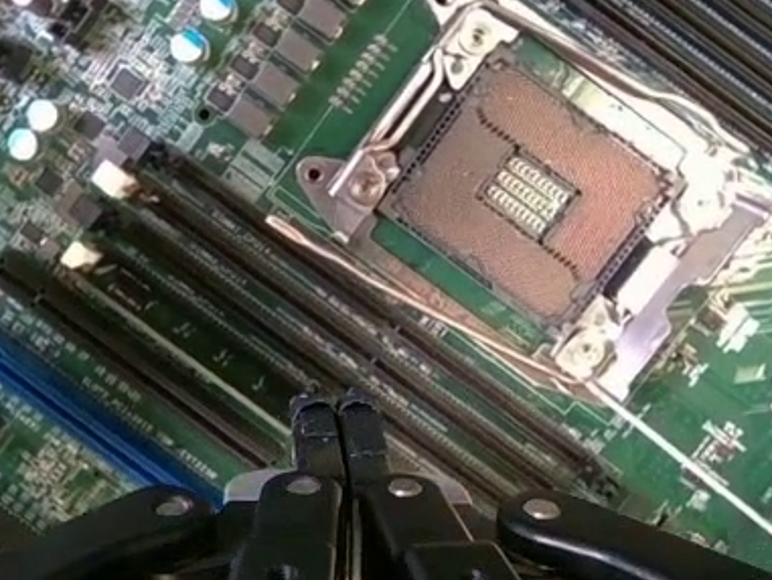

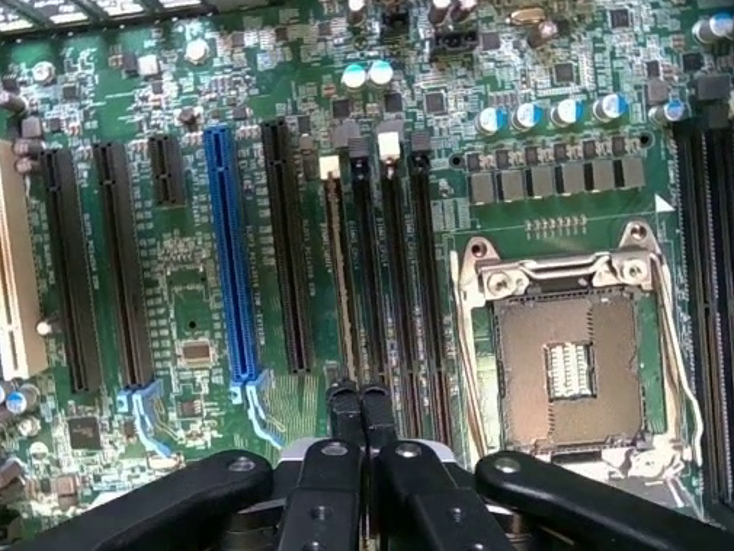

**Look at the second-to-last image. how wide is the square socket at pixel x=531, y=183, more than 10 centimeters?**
No

